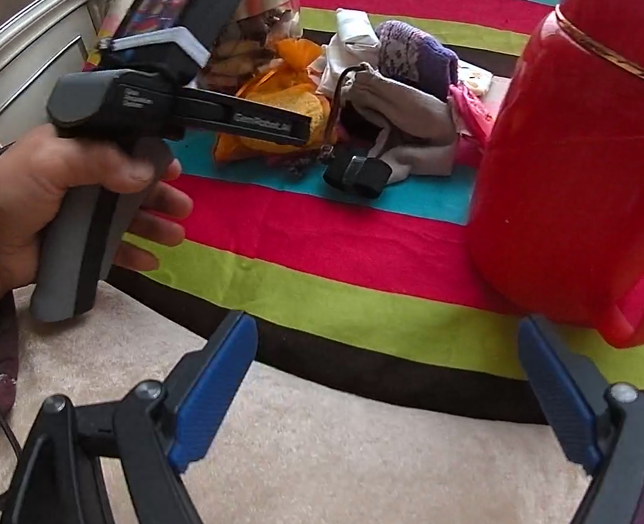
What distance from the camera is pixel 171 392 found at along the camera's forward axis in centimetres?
8.4

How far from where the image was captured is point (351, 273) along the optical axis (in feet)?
0.834

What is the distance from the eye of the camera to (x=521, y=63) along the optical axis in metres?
0.146

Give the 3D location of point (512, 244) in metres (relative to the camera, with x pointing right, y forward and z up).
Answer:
(0.103, 0.183, 0.008)

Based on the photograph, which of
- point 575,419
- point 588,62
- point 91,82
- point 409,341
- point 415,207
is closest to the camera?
point 575,419

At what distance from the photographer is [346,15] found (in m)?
0.371

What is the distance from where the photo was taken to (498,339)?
0.690ft

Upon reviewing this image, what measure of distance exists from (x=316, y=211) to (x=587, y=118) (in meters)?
0.207

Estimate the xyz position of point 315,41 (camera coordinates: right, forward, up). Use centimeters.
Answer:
(-1.8, 43.6, 29.0)

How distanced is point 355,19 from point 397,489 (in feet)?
1.454

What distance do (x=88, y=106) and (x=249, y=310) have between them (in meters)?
0.163

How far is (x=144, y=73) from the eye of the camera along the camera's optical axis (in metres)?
0.138

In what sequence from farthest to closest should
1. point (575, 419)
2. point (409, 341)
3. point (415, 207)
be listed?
point (415, 207) → point (409, 341) → point (575, 419)

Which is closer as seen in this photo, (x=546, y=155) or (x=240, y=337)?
(x=240, y=337)

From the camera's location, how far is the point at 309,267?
0.857 feet

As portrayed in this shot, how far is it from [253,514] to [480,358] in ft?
0.543

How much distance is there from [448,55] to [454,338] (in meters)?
0.233

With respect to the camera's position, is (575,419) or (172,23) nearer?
(575,419)

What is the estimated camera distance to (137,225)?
20.6 cm

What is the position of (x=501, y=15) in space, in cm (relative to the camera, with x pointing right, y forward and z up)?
(23.0, 37.4, 32.7)

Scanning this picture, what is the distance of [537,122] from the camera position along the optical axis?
5.41 inches

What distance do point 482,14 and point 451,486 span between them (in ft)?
1.711

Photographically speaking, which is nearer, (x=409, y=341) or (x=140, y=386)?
(x=140, y=386)
